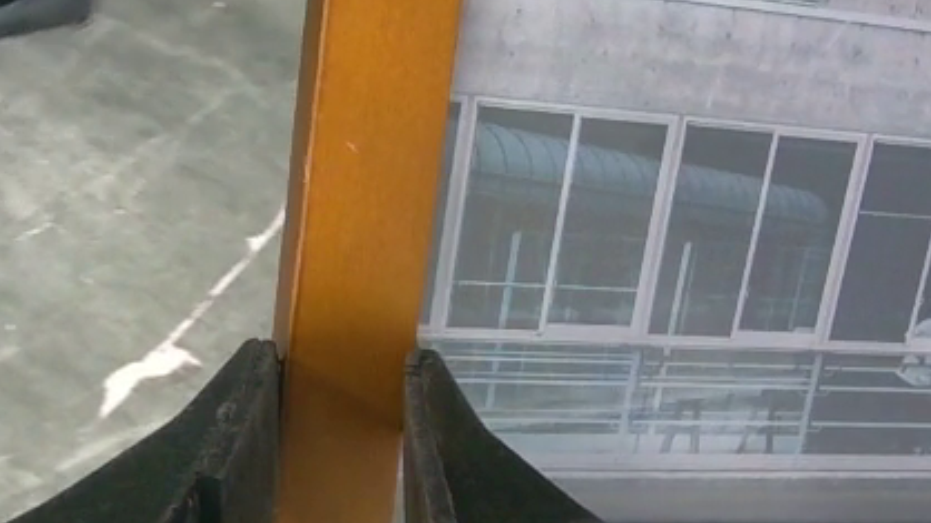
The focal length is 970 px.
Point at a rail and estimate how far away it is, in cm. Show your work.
Position in the image: (386, 45)
Edges: (286, 234), (429, 250)
Size in the image = sqrt((429 - 286)**2 + (250 - 234)**2) = 144 px
Actual size ~ 2.1 cm
Distance from the camera = focal length * actual size / size in the image = 970 * 2.1 / 144 = 14.1 cm
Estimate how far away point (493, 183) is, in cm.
15.1
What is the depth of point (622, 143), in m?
0.15
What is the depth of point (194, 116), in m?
0.25
